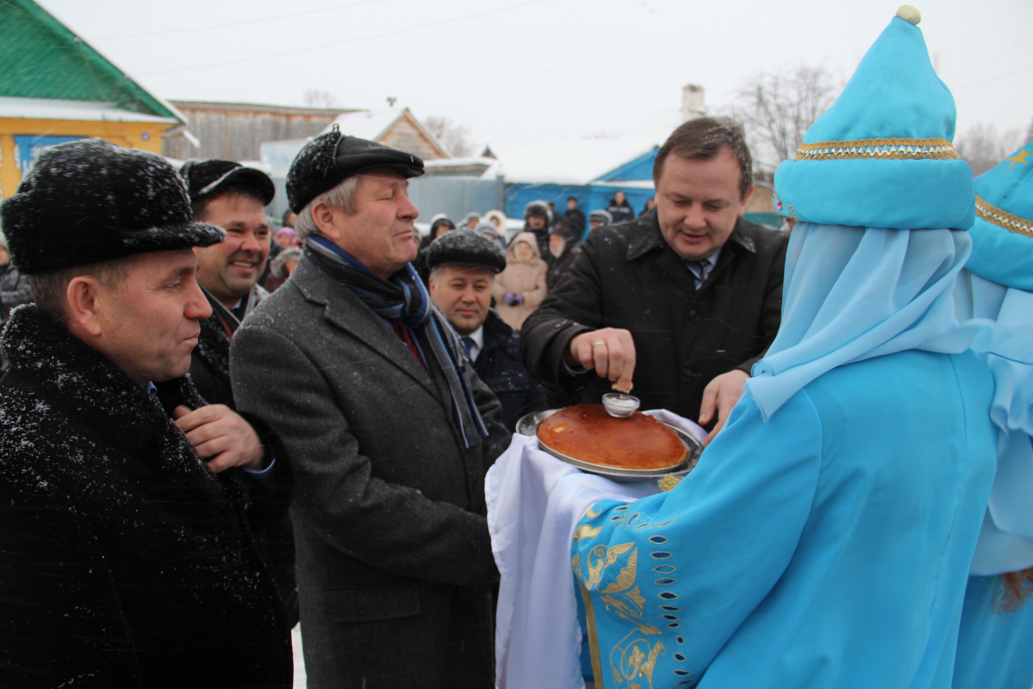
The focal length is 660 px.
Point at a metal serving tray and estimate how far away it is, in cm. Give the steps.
Position in the image: (614, 471)
Opposite edges: (516, 432), (692, 467)
Size in pixels = √((692 - 516)² + (467 - 432)²) = 179 px
Real size ≈ 31.8 cm
Distance = focal length · real size / size in pixels = 660 · 31.8 / 179 = 117.3 cm
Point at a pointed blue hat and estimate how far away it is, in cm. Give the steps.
Position in the image: (884, 146)
Opposite edges: (851, 224), (917, 11)
Size in pixels = √((917 - 851)² + (224 - 11)²) = 223 px
Real size ≈ 29.3 cm
Distance = focal length · real size / size in pixels = 660 · 29.3 / 223 = 86.7 cm
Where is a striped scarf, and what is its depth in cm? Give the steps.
Position in the image: (411, 314)
Opposite edges: (316, 235), (486, 436)
Size in pixels = √((486 - 316)² + (436 - 235)²) = 263 px
Real size ≈ 61.4 cm
Distance = focal length · real size / size in pixels = 660 · 61.4 / 263 = 154.1 cm
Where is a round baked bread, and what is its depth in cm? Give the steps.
Position in the image: (612, 438)
Opposite edges: (538, 426), (688, 451)
Size in pixels = √((688 - 538)² + (451 - 426)²) = 152 px
Real size ≈ 28.3 cm
Distance = focal length · real size / size in pixels = 660 · 28.3 / 152 = 122.9 cm
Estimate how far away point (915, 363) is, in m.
0.872
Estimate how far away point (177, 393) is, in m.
1.216
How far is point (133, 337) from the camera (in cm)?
102.0
